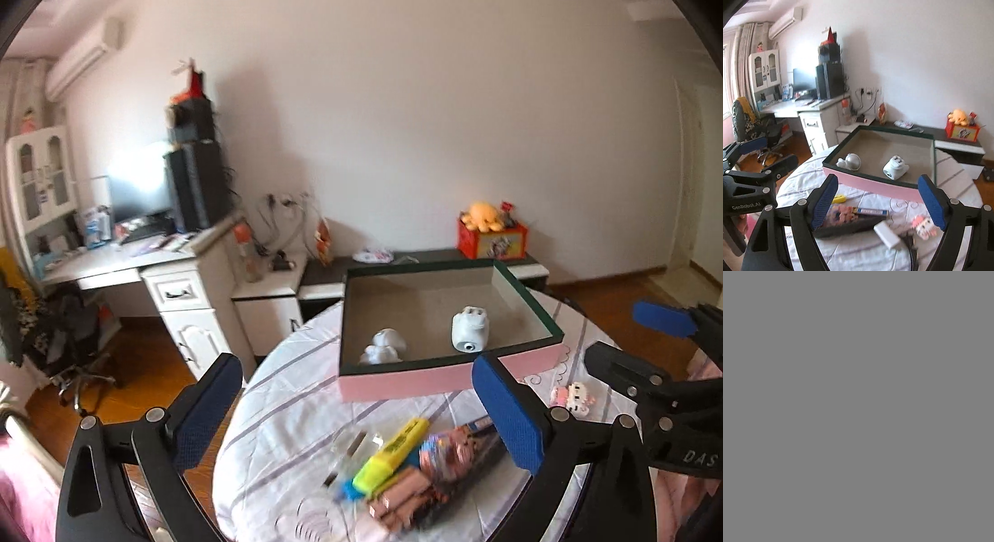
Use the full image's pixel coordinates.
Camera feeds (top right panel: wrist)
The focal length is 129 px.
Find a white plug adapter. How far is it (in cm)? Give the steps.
Position in the image: (895, 166)
Edges: (887, 176), (903, 160)
Span in the image = √((903 − 887)² + (176 − 160)²) = 23 px
Actual span ≈ 5.7 cm
Distance from the camera = focal length × actual span / span in the image = 129 × 5.7 / 23 = 32.0 cm
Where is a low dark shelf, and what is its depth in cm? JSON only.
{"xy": [952, 139], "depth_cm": 105.3}
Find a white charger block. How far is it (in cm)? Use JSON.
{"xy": [886, 233], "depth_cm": 17.6}
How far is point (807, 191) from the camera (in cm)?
28.4
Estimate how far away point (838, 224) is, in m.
0.203
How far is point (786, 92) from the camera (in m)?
1.596
